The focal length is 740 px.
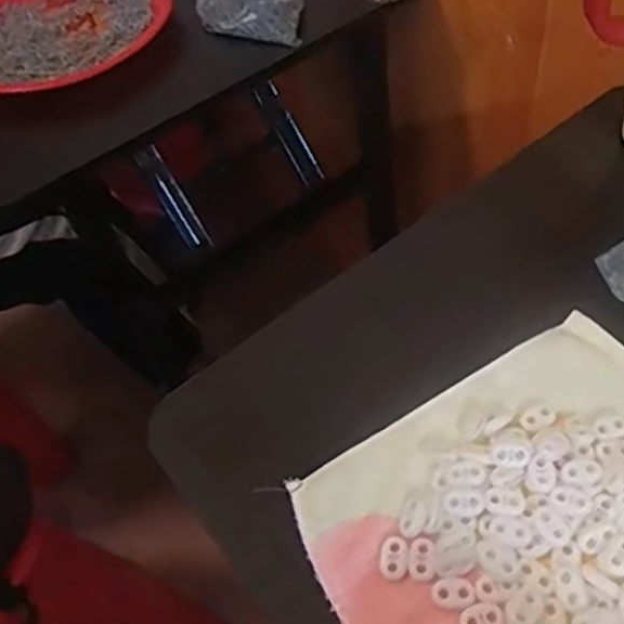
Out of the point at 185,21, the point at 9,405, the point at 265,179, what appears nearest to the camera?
the point at 185,21

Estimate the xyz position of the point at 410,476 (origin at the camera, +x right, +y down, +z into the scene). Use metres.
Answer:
(0.057, 0.094, 0.427)

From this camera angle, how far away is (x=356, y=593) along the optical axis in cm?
39.8

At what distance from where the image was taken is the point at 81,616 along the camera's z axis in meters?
0.827

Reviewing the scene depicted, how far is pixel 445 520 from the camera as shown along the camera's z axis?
0.404 metres

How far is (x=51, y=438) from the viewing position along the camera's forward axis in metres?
1.323

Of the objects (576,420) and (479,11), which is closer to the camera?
(576,420)

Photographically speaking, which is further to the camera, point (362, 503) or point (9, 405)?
point (9, 405)

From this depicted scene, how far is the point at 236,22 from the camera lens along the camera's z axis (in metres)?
0.746

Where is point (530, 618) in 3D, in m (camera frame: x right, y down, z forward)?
(0.109, 0.152, 0.367)

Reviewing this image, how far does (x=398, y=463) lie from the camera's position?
434 millimetres

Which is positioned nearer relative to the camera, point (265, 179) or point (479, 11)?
point (479, 11)

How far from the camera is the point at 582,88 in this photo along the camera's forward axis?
0.720 m

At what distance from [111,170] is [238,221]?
18.3 centimetres

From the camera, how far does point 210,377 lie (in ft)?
1.674

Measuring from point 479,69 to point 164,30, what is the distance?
35.5cm

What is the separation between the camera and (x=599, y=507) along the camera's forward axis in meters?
0.399

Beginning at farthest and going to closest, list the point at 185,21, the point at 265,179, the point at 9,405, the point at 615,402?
the point at 9,405, the point at 265,179, the point at 185,21, the point at 615,402

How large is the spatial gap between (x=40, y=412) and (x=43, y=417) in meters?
0.013

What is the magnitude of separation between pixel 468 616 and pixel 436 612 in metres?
0.017

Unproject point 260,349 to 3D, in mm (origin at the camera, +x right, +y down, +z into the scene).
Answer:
(-35, 26, 520)

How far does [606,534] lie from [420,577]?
0.100 metres

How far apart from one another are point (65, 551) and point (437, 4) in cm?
73.6
